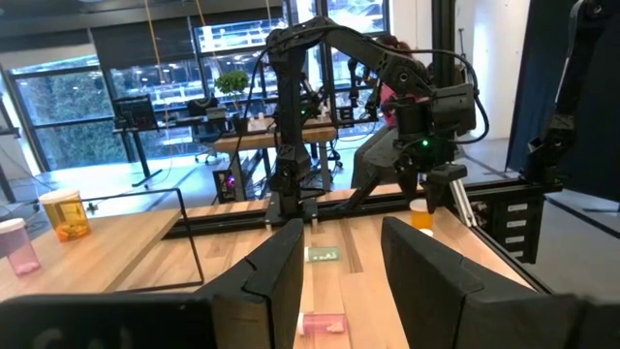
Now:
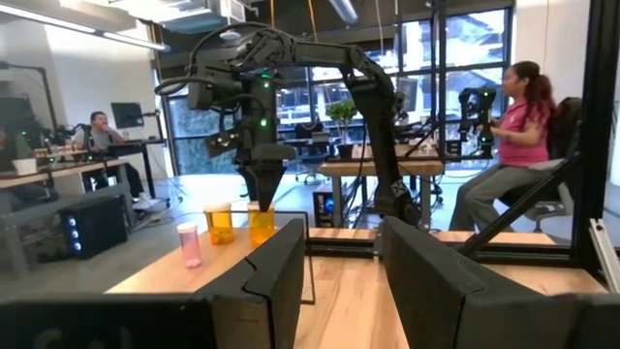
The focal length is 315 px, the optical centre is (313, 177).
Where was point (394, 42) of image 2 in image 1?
[283, 10]
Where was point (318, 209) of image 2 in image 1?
[220, 188]
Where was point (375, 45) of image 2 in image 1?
[263, 13]
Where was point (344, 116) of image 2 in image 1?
[235, 89]
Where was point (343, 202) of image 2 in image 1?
[244, 177]
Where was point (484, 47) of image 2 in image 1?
[369, 17]
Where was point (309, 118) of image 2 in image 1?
[203, 94]
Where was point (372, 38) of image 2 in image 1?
[259, 6]
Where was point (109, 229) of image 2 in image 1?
out of view
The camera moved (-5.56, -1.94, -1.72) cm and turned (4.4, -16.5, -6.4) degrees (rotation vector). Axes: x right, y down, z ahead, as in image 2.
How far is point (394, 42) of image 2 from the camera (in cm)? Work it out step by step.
In image 1: (283, 10)
Lens distortion: small
Without the rotation = (283, 10) rotated by (-4.4, 16.5, 6.4) degrees = (391, 39)
Disparity in x = 391 − 394 = -3 px, too small to triangulate
Depth ≈ 410.9 cm
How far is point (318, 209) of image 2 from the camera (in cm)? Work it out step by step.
In image 1: (220, 188)
Lens distortion: small
Without the rotation = (220, 188) rotated by (-4.4, 16.5, 6.4) degrees = (311, 206)
Disparity in x = 311 − 318 = -7 px, too small to triangulate
Depth ≈ 279.6 cm
